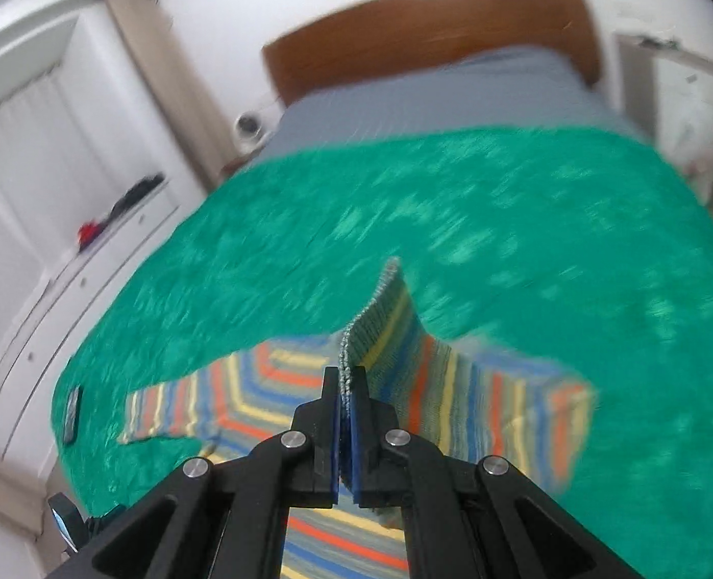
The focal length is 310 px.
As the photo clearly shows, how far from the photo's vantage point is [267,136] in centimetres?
191.3

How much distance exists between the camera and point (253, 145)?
6.315 feet

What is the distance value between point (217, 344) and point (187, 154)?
2072 millimetres

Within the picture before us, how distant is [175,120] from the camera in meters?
1.695

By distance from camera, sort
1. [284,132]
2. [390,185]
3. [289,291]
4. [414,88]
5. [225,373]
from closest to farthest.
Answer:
[225,373], [289,291], [390,185], [414,88], [284,132]

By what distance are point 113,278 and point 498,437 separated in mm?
2051

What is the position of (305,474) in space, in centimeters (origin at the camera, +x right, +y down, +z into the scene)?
(-1.2, 4.7, 7.0)

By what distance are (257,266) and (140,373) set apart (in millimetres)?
322

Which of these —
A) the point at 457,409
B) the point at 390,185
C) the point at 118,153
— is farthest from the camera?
the point at 118,153

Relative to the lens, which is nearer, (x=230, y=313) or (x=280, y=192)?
(x=230, y=313)

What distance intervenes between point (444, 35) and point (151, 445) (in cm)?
180.1

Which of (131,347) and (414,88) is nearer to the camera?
(131,347)

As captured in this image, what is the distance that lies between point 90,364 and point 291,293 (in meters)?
0.600

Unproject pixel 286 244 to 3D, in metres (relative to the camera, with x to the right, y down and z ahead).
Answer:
(-0.142, -0.092, 0.627)

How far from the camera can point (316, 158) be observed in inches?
38.99

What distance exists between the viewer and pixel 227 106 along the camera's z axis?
1873 millimetres

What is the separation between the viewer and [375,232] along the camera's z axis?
1.827ft

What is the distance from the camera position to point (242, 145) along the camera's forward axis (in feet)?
6.314

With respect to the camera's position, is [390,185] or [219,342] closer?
[219,342]

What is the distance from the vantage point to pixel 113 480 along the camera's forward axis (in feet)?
1.029

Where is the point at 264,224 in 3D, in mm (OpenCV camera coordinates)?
(-225, -162, 741)

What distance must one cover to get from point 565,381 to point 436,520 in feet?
0.933

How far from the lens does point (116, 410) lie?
16.80 inches
